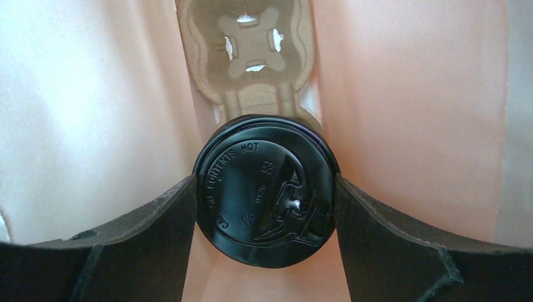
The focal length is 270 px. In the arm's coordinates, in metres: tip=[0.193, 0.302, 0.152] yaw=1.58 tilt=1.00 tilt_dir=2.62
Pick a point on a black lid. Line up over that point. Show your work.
Black lid: at (267, 167)
Spot straight below the gripper: (265, 181)
Gap right in the picture: about -0.006 m
Gap up in the picture: about 0.009 m
Picture right, in the arm's axes = (cos(yaw), sin(yaw)) = (cos(1.58), sin(1.58)) = (-0.009, 1.000)
Picture up, in the arm's axes = (-sin(yaw), cos(yaw)) = (-1.000, -0.009)
Move = gap right * picture right + gap up * picture up = -0.006 * (-0.009, 1.000) + 0.009 * (-1.000, -0.009) = (-0.009, -0.006) m
Target = tip + move = (0.193, 0.302) + (-0.009, -0.006) = (0.184, 0.296) m
Distance to move = sqrt((-0.009)^2 + (-0.006)^2) = 0.011 m
Lined up before the move (within 0.02 m)? 0.011 < 0.02, so yes
